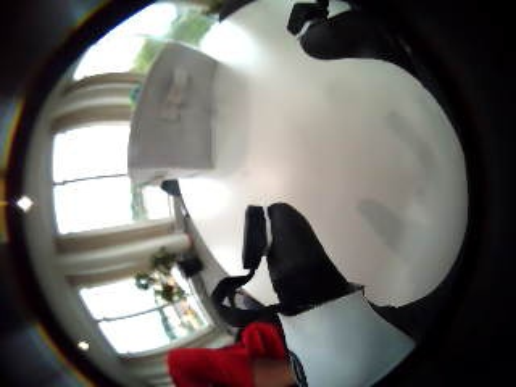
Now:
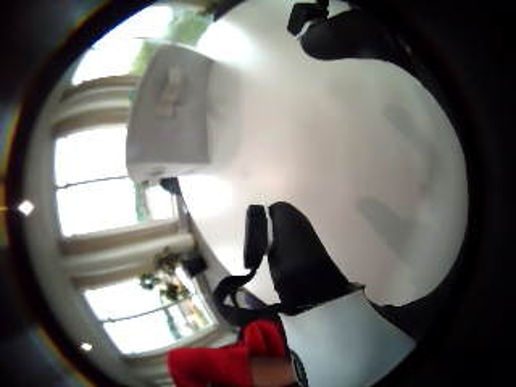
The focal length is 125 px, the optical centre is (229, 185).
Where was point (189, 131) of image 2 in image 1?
[193, 134]
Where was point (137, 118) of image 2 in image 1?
[141, 120]
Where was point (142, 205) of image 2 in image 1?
[139, 204]
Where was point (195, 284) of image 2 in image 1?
[191, 284]
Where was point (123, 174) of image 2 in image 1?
[121, 173]
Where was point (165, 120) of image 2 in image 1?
[169, 122]
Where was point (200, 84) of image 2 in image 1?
[205, 87]
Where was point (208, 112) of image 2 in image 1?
[212, 115]
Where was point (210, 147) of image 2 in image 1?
[213, 151]
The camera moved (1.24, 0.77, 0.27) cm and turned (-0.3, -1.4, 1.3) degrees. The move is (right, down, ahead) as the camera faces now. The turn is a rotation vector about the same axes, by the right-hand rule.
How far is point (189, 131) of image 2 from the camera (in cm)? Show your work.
In image 1: (193, 134)
Lens distortion: small
With the camera's turn undone = (193, 134) rotated by (0.3, 1.4, -1.3) degrees = (195, 134)
Shift in x = 195 - 189 = 6 px, too small to triangulate
Depth by eye: about 25.2 cm
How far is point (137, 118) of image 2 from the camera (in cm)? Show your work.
In image 1: (141, 120)
Lens distortion: too large to triangulate
Depth by eye: about 18.3 cm
